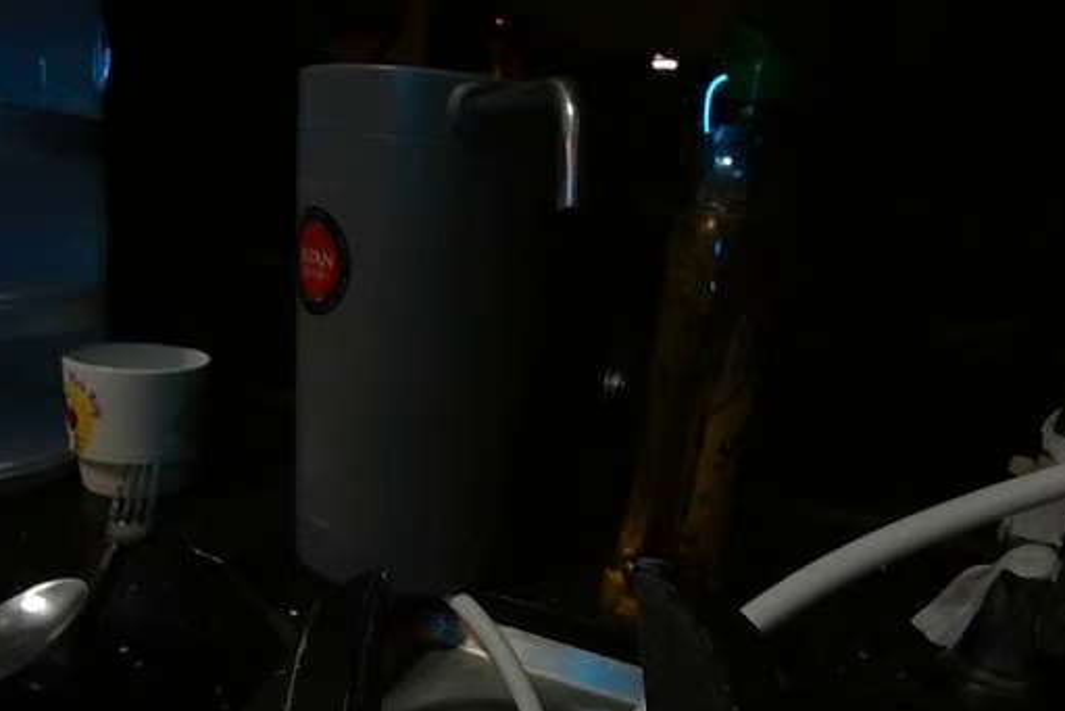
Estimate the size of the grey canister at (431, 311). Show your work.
Real size ~ 23.5 cm
Edges: (421, 593), (440, 72)
Size in pixels = sqrt((440 - 421)**2 + (593 - 72)**2) = 521 px
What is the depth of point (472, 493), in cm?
41.1
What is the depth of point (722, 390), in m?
0.377
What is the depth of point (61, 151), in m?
0.481
